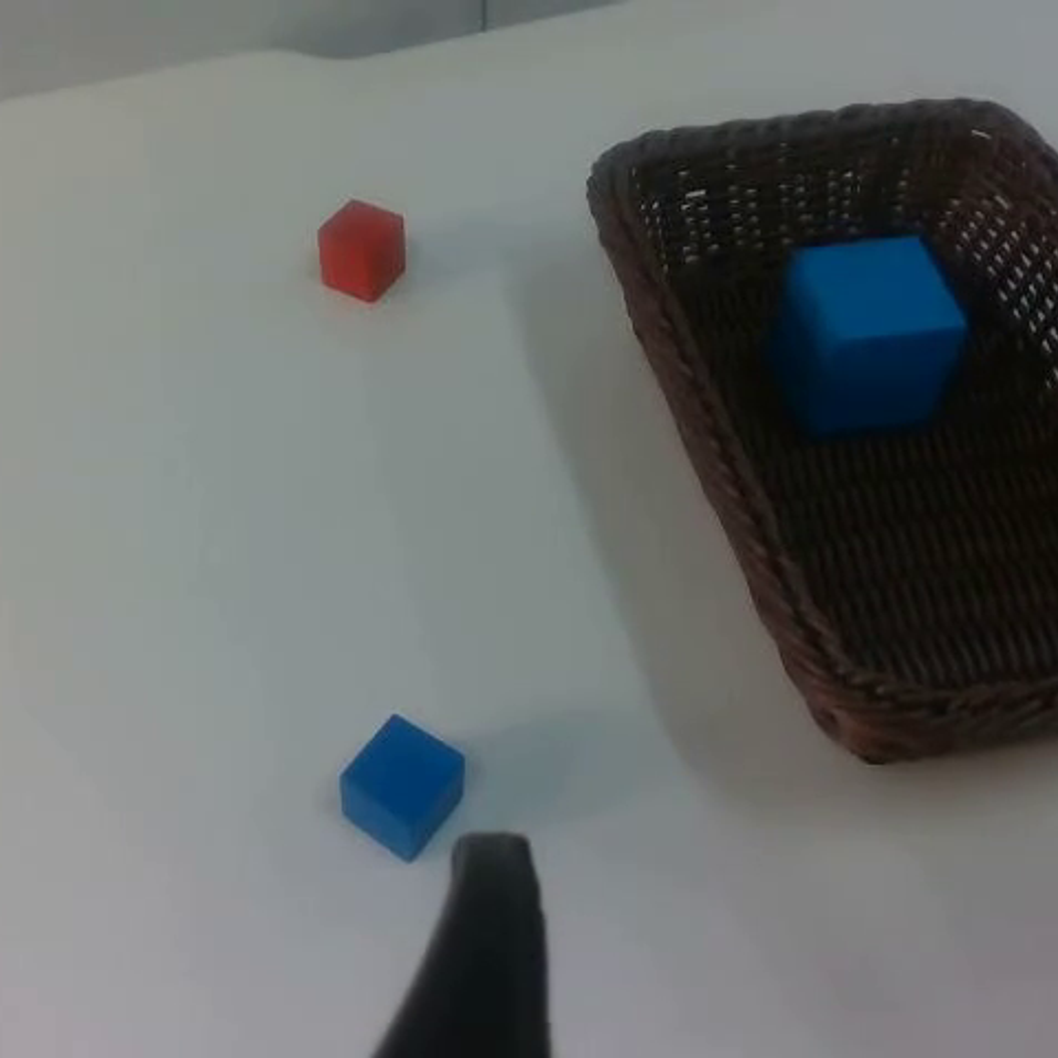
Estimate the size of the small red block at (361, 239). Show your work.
Actual size ≈ 4.2 cm
Endpoints: (361, 201), (361, 298)
Size in the image = 298 − 201 = 97 px
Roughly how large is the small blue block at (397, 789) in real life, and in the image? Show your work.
Actual size ≈ 3.7 cm
Endpoints: (366, 832), (436, 739)
Size in the image = √((436 − 366)² + (832 − 739)²) = 116 px
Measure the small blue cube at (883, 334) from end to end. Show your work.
Actual size ≈ 7.4 cm
Endpoints: (771, 345), (966, 326)
Size in the image = √((966 − 771)² + (345 − 326)²) = 196 px
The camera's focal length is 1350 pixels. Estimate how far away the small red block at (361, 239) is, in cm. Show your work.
Distance from the camera = focal length × actual size ÷ size in the image = 1350 × 4.2 ÷ 97 = 58.5 cm
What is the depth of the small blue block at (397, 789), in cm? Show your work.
Distance from the camera = focal length × actual size ÷ size in the image = 1350 × 3.7 ÷ 116 = 43.1 cm
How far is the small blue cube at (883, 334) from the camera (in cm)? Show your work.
Distance from the camera = focal length × actual size ÷ size in the image = 1350 × 7.4 ÷ 196 = 51.0 cm
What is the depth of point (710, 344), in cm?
56.0
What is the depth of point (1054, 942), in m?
0.405
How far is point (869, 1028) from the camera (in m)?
0.391
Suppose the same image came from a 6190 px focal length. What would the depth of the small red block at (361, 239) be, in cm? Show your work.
Distance from the camera = focal length × actual size ÷ size in the image = 6190 × 4.2 ÷ 97 = 268.0 cm
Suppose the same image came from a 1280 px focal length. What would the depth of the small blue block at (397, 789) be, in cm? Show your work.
Distance from the camera = focal length × actual size ÷ size in the image = 1280 × 3.7 ÷ 116 = 40.8 cm
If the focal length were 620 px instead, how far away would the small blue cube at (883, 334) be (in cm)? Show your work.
Distance from the camera = focal length × actual size ÷ size in the image = 620 × 7.4 ÷ 196 = 23.4 cm
